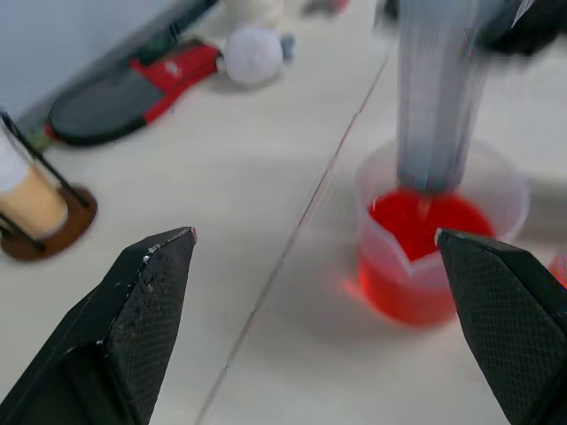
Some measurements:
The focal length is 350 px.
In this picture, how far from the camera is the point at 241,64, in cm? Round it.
46 cm

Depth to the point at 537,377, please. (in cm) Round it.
6 cm

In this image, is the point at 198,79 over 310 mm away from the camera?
yes

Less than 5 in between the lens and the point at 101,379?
yes

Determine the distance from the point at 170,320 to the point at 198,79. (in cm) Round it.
50 cm

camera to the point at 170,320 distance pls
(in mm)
80 mm

